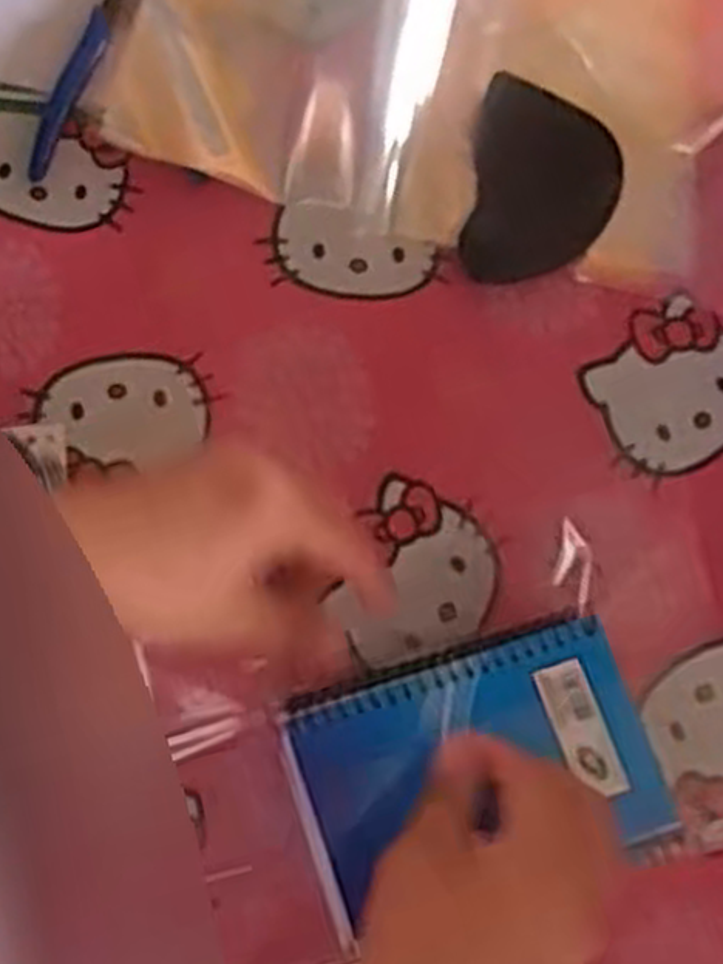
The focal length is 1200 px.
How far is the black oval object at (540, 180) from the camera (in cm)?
58.4
